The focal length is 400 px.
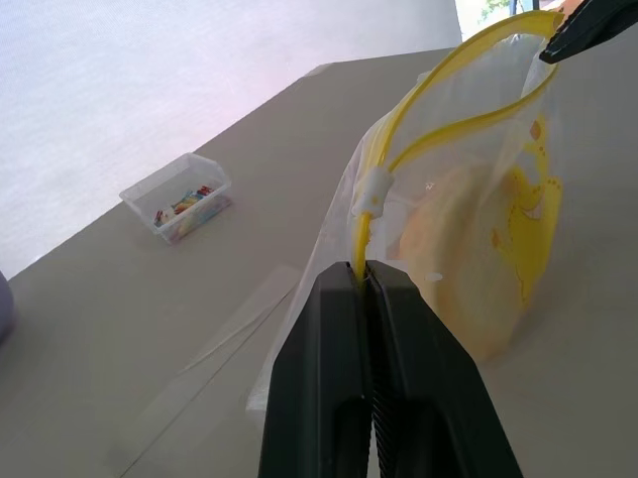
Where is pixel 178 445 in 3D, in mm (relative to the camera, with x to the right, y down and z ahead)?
(-83, 122, 233)

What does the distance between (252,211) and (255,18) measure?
0.622 meters

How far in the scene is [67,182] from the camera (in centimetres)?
70.7

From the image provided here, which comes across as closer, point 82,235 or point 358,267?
point 358,267

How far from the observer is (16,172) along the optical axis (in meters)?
0.657

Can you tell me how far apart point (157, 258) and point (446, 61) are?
37.3 cm

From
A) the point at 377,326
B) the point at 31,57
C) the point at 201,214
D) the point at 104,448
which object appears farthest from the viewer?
the point at 31,57

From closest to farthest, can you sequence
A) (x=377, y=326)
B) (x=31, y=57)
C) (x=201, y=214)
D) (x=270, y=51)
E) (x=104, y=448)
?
(x=377, y=326)
(x=104, y=448)
(x=201, y=214)
(x=31, y=57)
(x=270, y=51)

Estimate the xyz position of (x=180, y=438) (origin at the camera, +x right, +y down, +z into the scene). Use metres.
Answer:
(-0.083, 0.120, 0.237)

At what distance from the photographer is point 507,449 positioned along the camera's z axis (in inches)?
2.18

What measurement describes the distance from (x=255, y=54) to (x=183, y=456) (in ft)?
2.796

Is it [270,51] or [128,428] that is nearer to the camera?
[128,428]

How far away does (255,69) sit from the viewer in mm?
895

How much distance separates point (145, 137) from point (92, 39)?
182mm

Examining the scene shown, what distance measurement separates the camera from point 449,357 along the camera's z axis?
6.6 centimetres

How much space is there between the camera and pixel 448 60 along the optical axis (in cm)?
12.5

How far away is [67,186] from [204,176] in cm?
37.9

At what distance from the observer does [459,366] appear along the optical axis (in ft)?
0.212

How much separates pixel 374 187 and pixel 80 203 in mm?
779

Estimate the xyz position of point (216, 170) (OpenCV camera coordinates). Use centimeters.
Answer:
(-11.5, -7.7, 45.2)

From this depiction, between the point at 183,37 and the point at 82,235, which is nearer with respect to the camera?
the point at 82,235

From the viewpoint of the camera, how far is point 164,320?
0.334 m

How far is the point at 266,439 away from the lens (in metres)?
0.058
